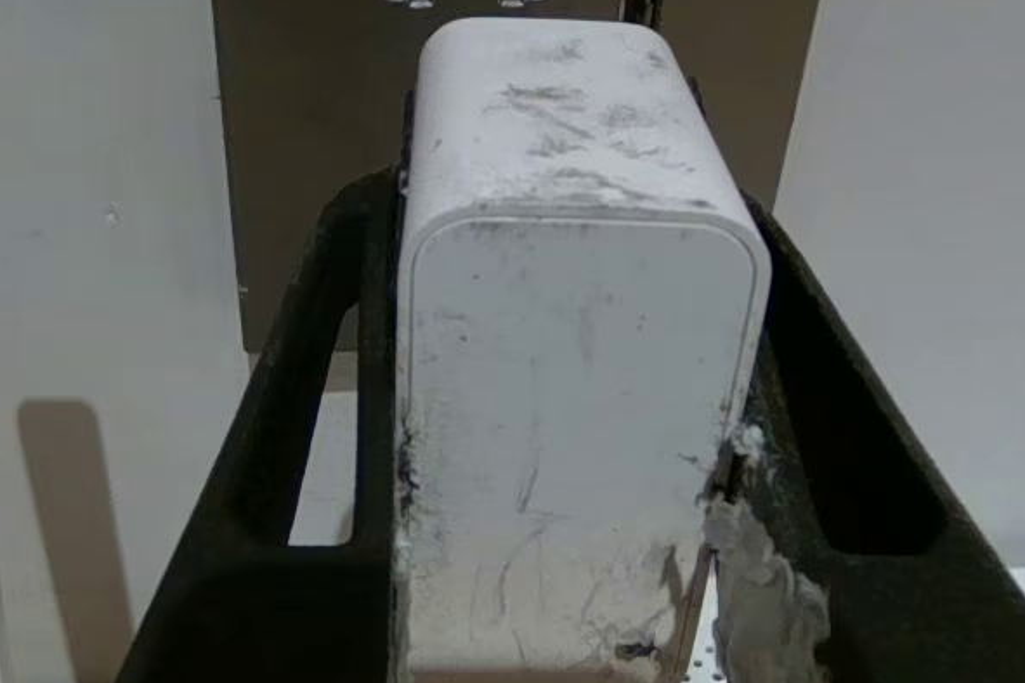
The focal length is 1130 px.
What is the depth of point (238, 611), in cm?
7.3
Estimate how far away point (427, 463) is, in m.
0.096
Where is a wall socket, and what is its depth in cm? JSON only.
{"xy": [319, 18], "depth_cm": 16.2}
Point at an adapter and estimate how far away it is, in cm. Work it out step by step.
Location: (573, 380)
Endpoints: (396, 374), (750, 384)
Size in the image = sqrt((750 - 396)^2 + (384 - 374)^2) = 354 px
Real size ≈ 2.9 cm
Depth = focal length * real size / size in the image = 1130 * 2.9 / 354 = 9.3 cm
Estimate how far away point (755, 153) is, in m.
0.181
